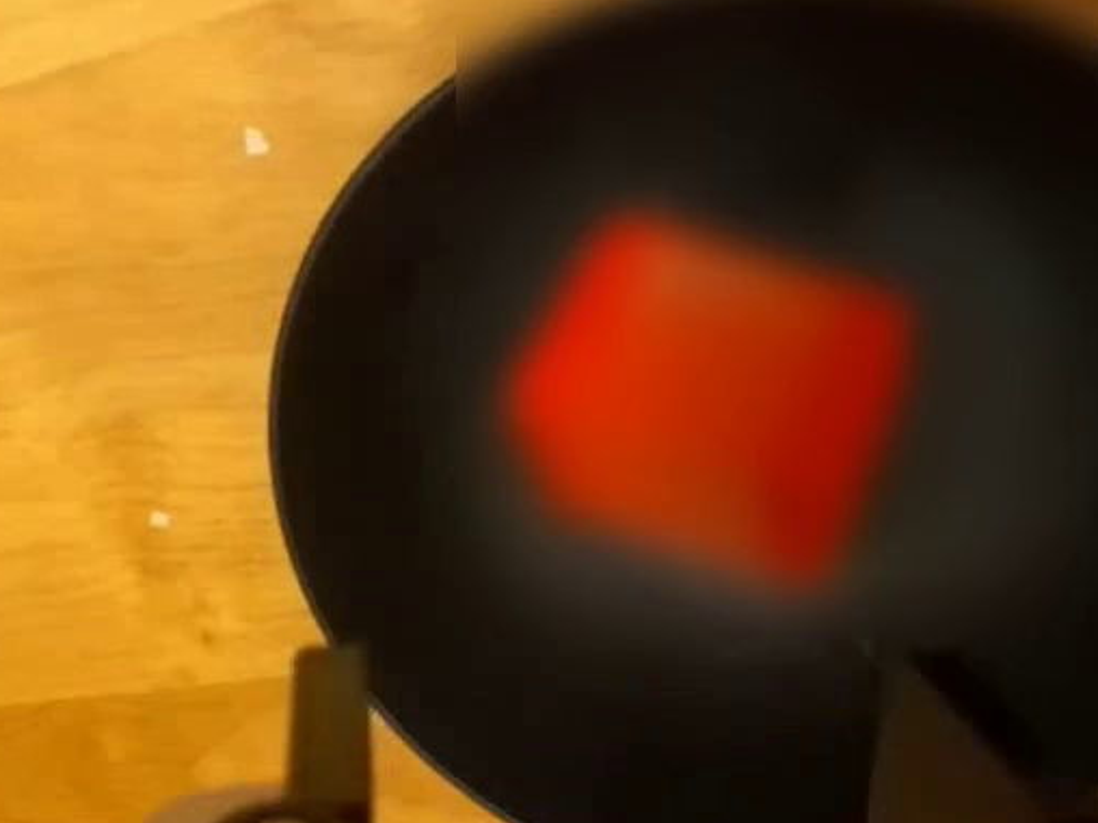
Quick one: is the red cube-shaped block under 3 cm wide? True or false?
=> False.
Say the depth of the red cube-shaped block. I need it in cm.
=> Maybe 29.9 cm.
